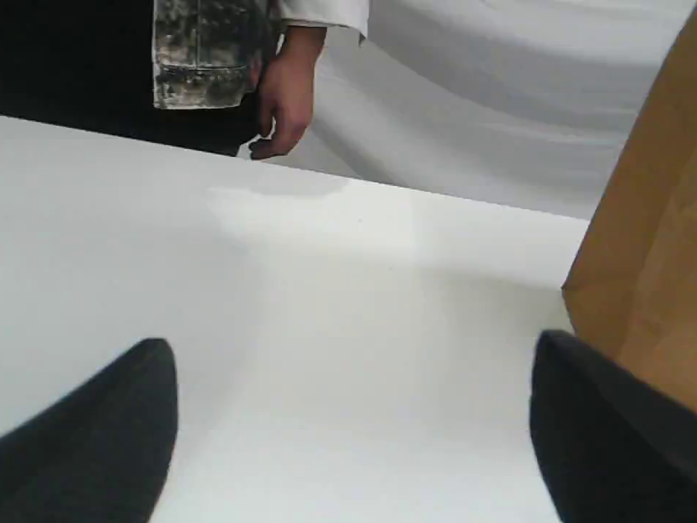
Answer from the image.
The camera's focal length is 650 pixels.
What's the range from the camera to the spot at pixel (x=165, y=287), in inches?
18.1 in
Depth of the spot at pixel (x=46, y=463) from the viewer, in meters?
0.076 m
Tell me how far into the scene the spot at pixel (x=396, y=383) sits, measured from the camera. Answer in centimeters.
41.9 cm
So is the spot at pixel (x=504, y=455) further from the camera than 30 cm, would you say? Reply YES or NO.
YES
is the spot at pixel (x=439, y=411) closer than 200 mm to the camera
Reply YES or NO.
NO
